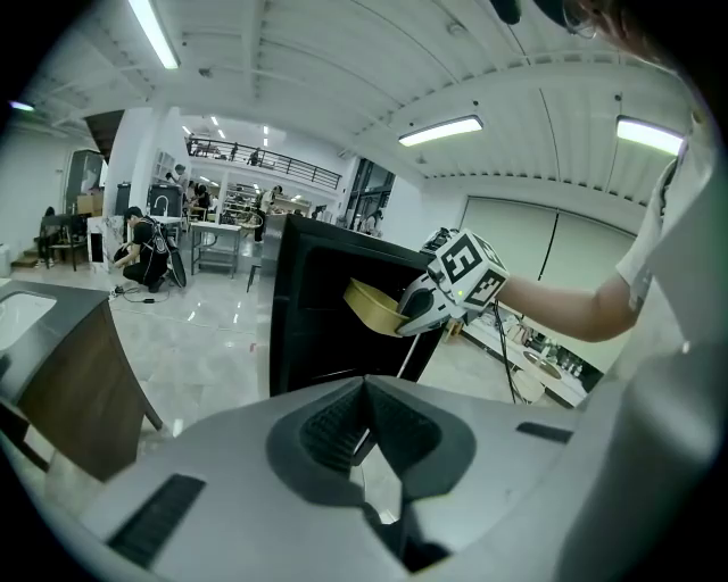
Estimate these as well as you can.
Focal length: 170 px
Do you have the container in sight? Return JSON. Answer: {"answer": true}
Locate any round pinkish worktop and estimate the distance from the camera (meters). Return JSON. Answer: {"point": null, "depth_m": null}
Determine the distance from the point at 214,381 to the point at 280,243. I need it in meters. Return JSON. Answer: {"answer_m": 1.319}
